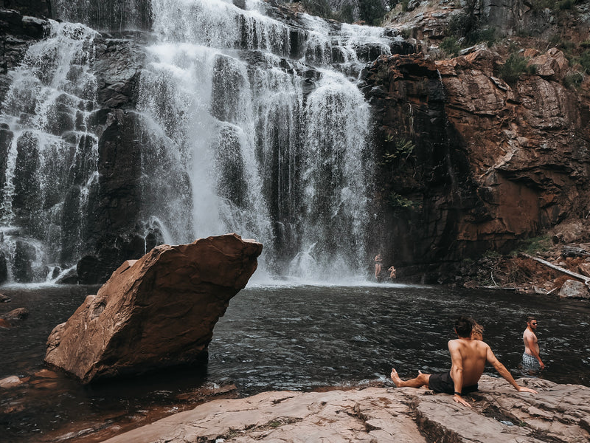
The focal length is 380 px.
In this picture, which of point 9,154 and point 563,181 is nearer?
point 9,154

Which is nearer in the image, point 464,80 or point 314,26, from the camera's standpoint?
point 464,80

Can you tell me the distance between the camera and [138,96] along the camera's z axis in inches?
712

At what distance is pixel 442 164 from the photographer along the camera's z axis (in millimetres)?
20172

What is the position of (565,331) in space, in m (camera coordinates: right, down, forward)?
(6.28, 2.55, 8.99)

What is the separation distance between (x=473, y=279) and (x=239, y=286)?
17182 mm

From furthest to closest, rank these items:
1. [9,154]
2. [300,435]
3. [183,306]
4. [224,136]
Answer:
[224,136], [9,154], [183,306], [300,435]

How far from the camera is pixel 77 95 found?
17.8m

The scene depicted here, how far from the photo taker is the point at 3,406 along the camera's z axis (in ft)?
13.8

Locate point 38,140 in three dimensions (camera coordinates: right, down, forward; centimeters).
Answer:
(-1103, -347, 1632)

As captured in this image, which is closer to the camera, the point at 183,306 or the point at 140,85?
the point at 183,306

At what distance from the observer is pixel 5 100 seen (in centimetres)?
1645

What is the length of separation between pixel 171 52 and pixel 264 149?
301 inches

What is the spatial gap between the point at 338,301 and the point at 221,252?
24.0ft

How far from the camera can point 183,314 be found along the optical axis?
5451mm

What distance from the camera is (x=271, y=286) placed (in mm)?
15527

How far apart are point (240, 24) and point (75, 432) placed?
25247 mm

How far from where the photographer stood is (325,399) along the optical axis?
12.2 feet

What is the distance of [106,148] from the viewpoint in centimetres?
1654

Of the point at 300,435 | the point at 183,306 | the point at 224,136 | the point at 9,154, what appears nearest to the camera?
the point at 300,435

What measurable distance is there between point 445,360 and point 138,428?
4933 mm

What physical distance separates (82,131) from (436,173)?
17.3m

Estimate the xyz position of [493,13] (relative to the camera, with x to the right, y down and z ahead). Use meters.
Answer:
(13.07, -13.72, 25.48)
